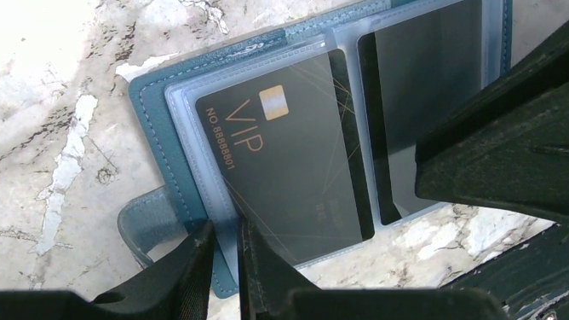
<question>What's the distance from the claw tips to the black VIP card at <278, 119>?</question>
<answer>1.9 inches</answer>
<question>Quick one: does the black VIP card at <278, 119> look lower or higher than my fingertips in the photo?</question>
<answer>higher</answer>
